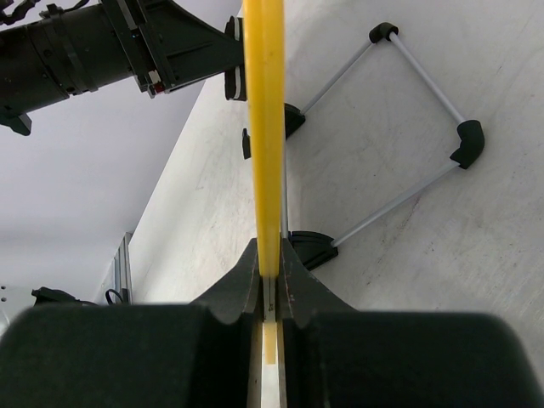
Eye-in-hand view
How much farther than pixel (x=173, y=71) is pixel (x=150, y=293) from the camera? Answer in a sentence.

It's 254 mm deeper.

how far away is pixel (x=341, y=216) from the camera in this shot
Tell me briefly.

236 mm or so.

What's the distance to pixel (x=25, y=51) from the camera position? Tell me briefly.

Approximately 234 mm.

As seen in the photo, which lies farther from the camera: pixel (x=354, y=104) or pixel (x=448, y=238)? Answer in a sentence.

Pixel (x=354, y=104), it's more distant.

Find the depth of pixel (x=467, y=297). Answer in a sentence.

Its depth is about 153 mm.

